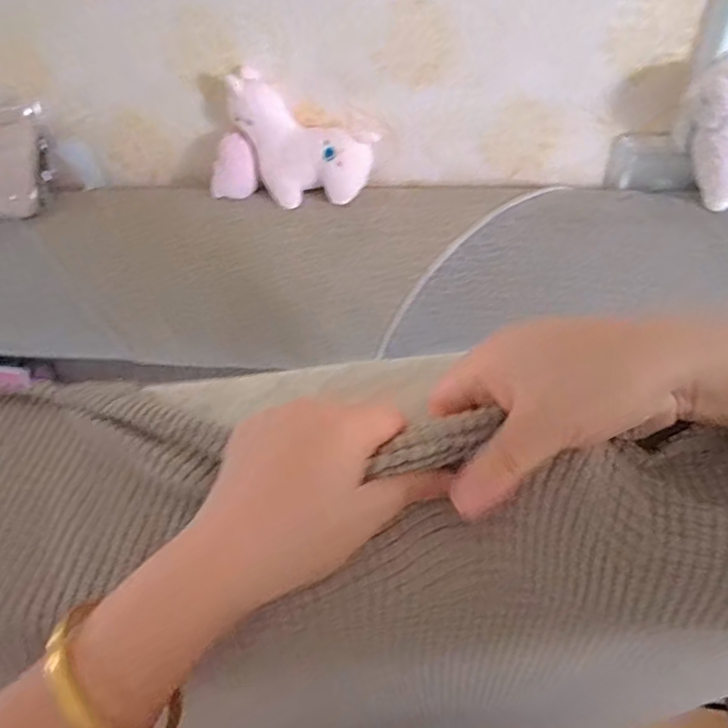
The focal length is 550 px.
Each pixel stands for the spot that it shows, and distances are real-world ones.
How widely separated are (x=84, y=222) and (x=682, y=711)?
1436 mm

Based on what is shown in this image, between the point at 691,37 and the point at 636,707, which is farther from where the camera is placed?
the point at 636,707

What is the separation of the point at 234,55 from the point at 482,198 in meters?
0.497

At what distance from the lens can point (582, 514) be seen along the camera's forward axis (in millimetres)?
274

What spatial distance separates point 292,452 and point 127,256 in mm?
970

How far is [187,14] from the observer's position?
3.032 feet

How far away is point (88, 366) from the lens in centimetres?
114.4

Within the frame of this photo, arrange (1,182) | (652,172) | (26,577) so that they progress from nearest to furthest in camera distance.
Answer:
(26,577)
(652,172)
(1,182)

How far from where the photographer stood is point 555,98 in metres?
0.919

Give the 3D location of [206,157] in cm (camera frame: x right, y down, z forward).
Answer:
(-30.8, -40.3, 107.3)

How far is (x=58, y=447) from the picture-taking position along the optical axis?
0.303 m

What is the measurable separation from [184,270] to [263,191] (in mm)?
212

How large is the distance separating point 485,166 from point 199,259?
553mm

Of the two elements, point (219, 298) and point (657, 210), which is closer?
point (657, 210)

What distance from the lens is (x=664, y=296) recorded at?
2.847 ft

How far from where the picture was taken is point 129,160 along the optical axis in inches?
42.49

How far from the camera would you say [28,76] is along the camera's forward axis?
0.988m

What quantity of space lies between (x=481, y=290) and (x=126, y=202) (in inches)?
27.28

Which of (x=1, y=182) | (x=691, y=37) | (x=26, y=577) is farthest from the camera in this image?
(x=1, y=182)

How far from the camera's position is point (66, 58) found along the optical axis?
97.7 cm

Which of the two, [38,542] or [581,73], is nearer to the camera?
[38,542]

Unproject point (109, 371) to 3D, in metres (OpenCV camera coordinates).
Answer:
(-0.526, 0.015, 1.135)

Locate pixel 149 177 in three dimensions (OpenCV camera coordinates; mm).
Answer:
(-428, -372, 1096)
